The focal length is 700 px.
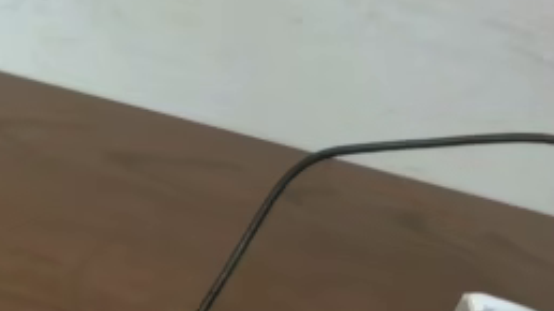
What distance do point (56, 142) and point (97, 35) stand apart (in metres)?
0.127

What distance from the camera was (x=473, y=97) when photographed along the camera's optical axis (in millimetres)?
611

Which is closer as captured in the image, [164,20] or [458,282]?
[458,282]

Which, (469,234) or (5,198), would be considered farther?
(469,234)

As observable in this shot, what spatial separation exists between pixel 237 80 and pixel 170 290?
266mm

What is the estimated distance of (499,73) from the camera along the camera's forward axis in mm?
601

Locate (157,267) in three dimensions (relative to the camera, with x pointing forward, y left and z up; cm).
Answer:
(41.5, 7.3, -6.8)

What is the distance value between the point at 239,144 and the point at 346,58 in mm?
115

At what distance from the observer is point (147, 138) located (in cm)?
57.2

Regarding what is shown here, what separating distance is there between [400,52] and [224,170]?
17.8 centimetres

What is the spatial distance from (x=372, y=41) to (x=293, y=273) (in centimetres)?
24.0

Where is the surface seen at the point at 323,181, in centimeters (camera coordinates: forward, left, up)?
(57.1, -3.6, -2.1)

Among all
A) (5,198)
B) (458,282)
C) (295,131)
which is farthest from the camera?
(295,131)

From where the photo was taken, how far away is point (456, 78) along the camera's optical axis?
0.606 metres

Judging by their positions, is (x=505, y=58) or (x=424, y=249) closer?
(x=424, y=249)

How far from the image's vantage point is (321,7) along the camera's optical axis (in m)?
0.591

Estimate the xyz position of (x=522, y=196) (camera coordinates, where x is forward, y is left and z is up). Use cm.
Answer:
(64.5, -21.5, -3.7)

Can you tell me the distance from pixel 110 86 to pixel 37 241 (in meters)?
0.251

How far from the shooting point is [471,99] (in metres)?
0.613

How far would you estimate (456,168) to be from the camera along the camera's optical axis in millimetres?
639

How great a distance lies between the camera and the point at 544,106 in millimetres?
609

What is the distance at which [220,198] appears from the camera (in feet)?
1.667

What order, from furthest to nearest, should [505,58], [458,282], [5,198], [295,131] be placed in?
[295,131] > [505,58] > [458,282] > [5,198]
